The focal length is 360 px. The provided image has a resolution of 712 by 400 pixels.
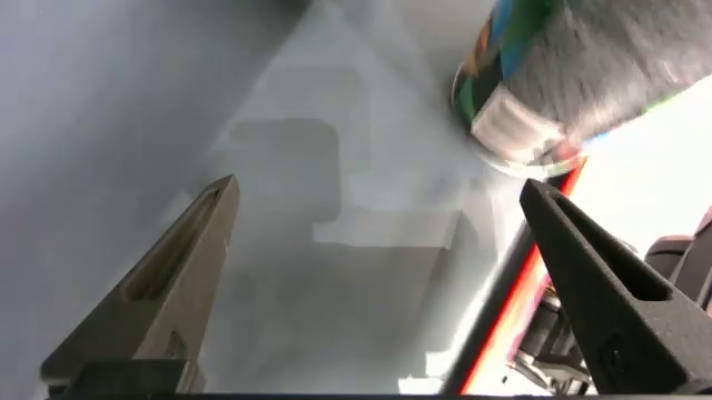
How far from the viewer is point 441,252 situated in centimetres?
15.3

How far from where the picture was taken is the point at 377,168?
0.16 meters

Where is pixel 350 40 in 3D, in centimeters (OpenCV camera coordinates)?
(-0.2, -8.1, 17.5)

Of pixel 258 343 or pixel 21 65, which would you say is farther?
pixel 21 65

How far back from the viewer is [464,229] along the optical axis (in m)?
0.15

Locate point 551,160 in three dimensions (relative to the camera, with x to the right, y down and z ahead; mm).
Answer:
(75, -18, 139)

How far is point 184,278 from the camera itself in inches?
3.35

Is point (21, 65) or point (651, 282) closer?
point (651, 282)

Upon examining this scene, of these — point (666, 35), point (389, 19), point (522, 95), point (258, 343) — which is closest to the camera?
point (666, 35)

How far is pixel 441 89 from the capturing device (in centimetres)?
16.8

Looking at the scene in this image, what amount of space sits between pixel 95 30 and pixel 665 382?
25.2 cm

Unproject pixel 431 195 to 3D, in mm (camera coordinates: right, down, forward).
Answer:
(33, -6, 158)

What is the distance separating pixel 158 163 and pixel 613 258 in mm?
175

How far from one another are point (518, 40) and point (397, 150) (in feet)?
0.23

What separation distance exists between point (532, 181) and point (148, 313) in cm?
11.9

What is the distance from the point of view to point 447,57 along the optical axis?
6.75 inches

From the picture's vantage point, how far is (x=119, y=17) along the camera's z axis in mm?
183

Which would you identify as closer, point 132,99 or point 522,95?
point 522,95

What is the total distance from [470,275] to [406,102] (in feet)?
0.27

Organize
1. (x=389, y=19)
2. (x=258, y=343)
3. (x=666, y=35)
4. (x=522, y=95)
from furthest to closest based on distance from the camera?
(x=389, y=19), (x=258, y=343), (x=522, y=95), (x=666, y=35)

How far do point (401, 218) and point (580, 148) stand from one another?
70 mm

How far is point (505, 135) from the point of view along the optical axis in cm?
13.4

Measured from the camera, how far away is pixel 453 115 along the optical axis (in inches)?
6.51
